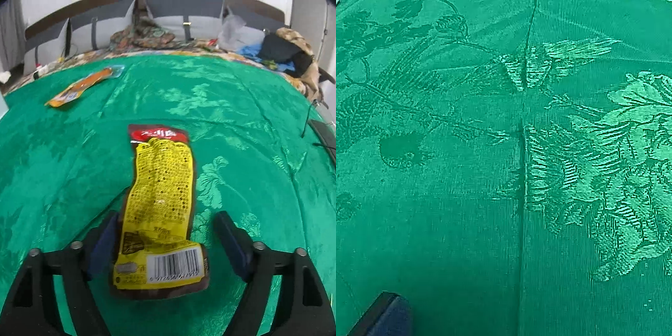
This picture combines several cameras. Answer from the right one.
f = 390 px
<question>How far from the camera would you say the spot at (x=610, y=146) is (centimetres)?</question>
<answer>14.7 cm</answer>
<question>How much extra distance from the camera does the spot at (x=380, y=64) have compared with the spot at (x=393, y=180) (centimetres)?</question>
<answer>5.5 cm</answer>
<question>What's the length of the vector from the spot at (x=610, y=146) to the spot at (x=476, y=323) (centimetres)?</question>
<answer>8.3 cm</answer>
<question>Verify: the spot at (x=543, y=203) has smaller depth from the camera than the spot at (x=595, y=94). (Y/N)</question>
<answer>Y</answer>
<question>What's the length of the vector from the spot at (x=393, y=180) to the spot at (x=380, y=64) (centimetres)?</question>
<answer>8.7 cm</answer>
